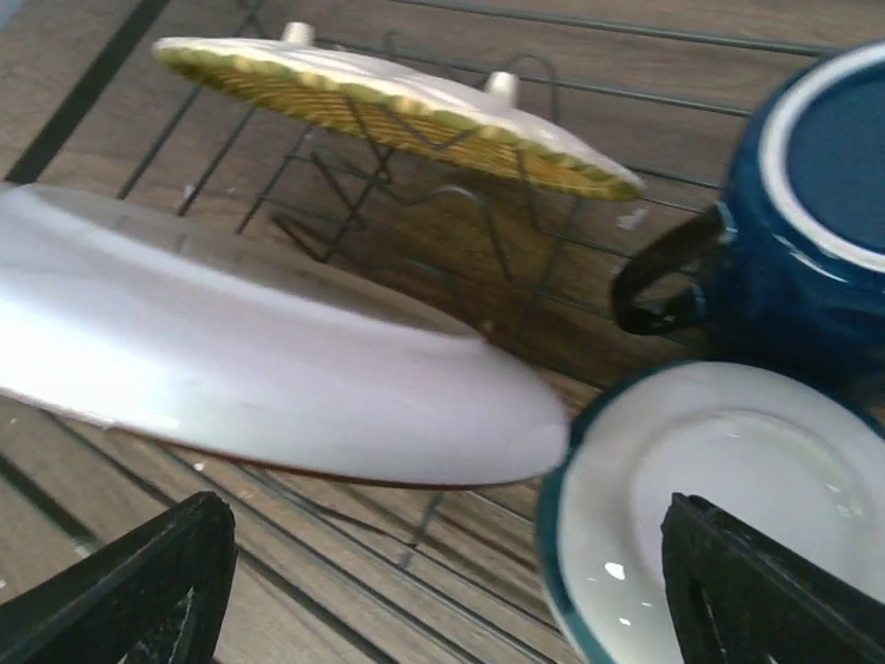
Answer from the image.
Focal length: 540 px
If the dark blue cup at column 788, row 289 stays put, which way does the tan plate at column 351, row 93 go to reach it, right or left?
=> Right.
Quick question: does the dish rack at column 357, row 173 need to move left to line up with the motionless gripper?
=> No.
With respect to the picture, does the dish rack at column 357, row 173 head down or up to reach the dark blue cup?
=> Down.
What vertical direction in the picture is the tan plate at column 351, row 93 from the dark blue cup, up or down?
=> Up.
